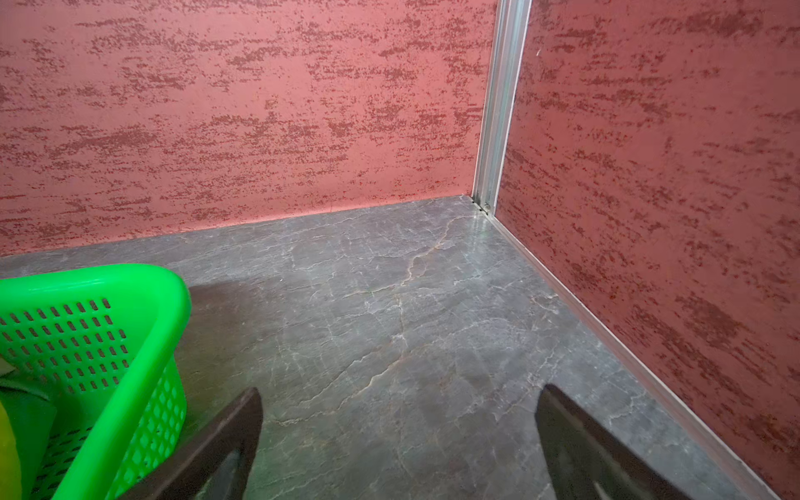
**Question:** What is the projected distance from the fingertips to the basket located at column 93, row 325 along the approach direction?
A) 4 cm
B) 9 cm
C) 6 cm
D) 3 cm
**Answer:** B

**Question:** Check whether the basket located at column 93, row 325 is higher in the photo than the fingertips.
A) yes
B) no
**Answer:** A

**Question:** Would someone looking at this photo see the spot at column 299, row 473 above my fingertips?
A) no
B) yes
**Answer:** A

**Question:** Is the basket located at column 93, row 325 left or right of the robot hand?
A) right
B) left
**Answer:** B

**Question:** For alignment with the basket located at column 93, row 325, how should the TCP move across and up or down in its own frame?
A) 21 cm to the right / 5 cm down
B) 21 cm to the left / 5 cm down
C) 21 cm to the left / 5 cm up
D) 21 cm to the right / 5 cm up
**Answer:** B

